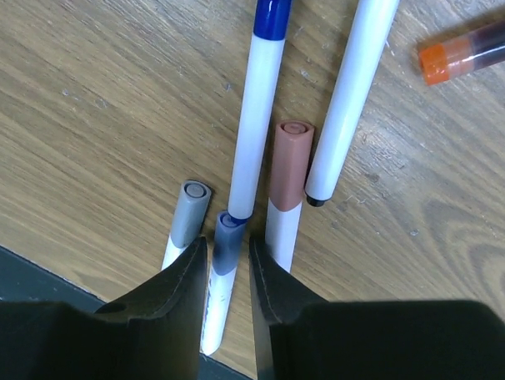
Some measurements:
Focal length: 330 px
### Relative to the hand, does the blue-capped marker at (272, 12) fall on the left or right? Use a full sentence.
Relative to my fingers, the blue-capped marker at (272, 12) is on my right.

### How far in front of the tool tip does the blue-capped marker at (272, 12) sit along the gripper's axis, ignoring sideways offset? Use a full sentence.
In the gripper's forward direction, the gap from the tips to the blue-capped marker at (272, 12) measures 0.2 in.

